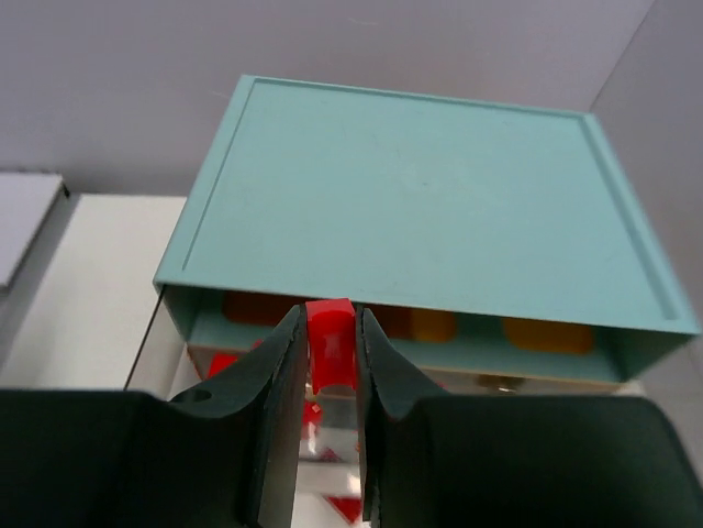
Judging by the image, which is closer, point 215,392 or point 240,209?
point 215,392

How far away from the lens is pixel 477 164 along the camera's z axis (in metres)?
0.337

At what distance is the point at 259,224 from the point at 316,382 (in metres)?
0.155

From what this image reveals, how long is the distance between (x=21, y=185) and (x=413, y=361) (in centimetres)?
60.2

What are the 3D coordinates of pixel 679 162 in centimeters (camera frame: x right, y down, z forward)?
(34.6, -11.4, 44.9)

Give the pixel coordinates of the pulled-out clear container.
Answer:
(331,474)

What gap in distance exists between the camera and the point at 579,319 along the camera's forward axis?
10.08 inches

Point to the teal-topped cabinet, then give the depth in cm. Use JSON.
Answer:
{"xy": [428, 198], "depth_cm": 30.8}

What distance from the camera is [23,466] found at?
0.030 m

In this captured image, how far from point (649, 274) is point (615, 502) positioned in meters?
0.311

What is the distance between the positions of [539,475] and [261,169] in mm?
305

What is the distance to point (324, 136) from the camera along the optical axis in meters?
0.342

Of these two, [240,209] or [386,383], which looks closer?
[386,383]

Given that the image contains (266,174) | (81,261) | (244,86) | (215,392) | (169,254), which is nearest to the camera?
(215,392)

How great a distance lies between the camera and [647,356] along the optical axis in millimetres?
290

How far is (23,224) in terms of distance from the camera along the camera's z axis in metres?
0.547

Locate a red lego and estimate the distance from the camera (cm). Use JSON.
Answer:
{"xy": [331, 350], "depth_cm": 14.2}

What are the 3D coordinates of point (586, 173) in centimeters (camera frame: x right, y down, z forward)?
(18.9, -7.8, 34.4)

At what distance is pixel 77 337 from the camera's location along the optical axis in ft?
1.538

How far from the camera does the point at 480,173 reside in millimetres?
331
